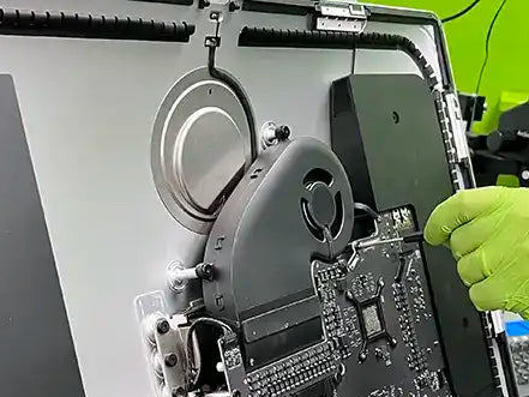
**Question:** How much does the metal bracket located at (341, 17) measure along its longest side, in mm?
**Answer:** 45 mm

